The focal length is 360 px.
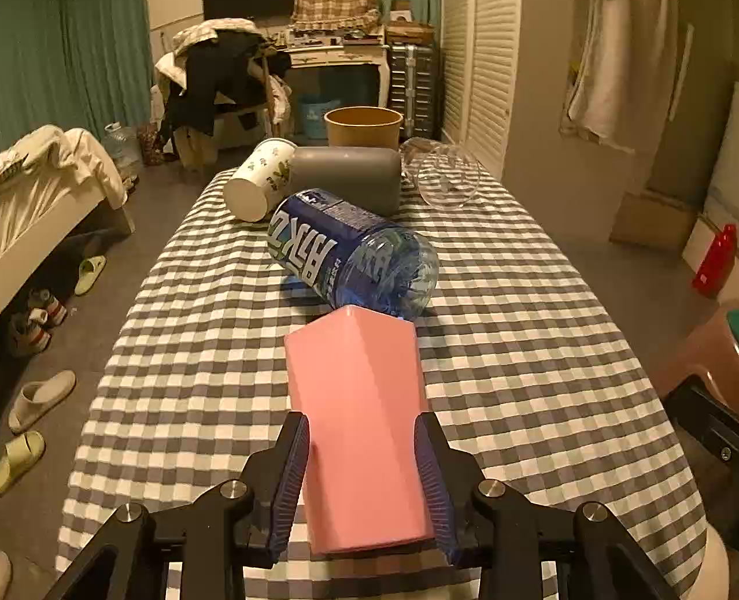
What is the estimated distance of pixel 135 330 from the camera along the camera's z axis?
0.774ft

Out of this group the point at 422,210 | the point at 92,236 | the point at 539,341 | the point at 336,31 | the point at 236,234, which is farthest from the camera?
the point at 336,31

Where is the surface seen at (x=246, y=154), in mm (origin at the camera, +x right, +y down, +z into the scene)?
(-798, -980, 2120)

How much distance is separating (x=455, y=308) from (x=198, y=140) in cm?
192.9

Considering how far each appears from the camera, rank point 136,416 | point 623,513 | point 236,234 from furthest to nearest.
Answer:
point 236,234 > point 136,416 > point 623,513

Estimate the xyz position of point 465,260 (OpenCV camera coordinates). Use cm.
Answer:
(8.3, -3.5, 30.1)

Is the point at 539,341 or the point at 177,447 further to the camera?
the point at 539,341

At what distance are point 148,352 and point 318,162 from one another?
8.76 inches

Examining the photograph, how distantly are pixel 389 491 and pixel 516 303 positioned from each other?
197mm

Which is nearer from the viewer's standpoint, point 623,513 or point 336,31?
point 623,513

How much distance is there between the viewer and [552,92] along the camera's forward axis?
0.99 m

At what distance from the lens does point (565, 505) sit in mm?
142

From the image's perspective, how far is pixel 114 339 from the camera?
35.86 inches

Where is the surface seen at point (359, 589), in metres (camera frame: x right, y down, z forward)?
(-0.003, 0.125, 0.117)

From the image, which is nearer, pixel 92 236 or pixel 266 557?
pixel 266 557

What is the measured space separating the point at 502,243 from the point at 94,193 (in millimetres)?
1555

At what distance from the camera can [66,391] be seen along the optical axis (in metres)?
0.73

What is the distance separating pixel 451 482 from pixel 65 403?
112.8 centimetres

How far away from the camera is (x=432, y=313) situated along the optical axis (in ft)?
0.82

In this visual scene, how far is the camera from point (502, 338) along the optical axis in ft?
0.77

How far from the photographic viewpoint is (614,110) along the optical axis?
0.94 m

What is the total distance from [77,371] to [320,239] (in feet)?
3.51

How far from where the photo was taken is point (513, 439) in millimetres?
175
